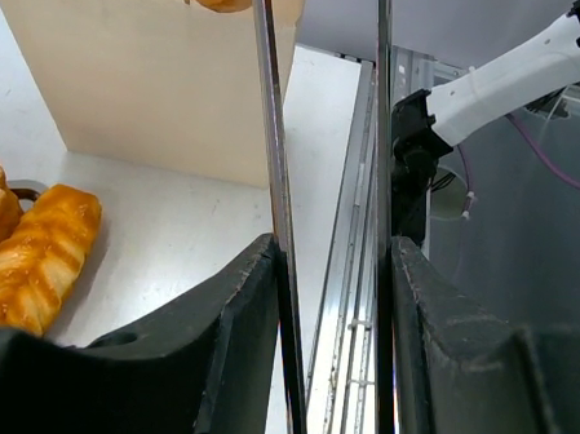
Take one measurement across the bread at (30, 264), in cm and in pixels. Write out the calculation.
True size ≈ 9.0 cm
Opposite edges: (0, 244), (70, 291)
Size in the image = sqrt((70 - 0)^2 + (291 - 244)^2) = 84 px
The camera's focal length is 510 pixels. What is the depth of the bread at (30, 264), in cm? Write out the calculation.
Depth = focal length * true size / size in the image = 510 * 9.0 / 84 = 54.6 cm
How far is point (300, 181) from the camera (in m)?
0.710
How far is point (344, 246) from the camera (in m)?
0.673
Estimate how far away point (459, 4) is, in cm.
82.9
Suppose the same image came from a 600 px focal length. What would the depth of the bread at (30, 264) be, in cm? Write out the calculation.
Depth = focal length * true size / size in the image = 600 * 9.0 / 84 = 64.3 cm
